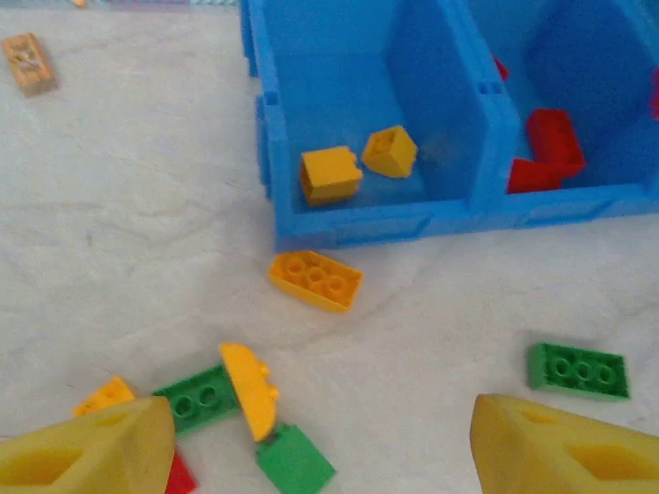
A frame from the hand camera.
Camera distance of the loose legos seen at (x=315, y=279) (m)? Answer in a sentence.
The range from the camera to the loose legos seen at (x=315, y=279) is 0.336 m.
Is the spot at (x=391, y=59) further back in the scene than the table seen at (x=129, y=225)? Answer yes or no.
Yes.
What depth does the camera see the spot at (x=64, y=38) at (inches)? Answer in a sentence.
The estimated depth of the spot at (x=64, y=38) from the camera is 16.7 in.
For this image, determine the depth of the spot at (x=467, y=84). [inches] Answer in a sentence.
The distance between the lens and the spot at (x=467, y=84) is 12.4 in.
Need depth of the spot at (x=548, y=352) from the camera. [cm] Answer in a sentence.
Relative to the camera, the spot at (x=548, y=352) sits at a depth of 33.2 cm.
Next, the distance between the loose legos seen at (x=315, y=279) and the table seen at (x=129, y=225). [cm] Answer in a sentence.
As the crow flies, the loose legos seen at (x=315, y=279) to the table seen at (x=129, y=225) is 15.2 cm.
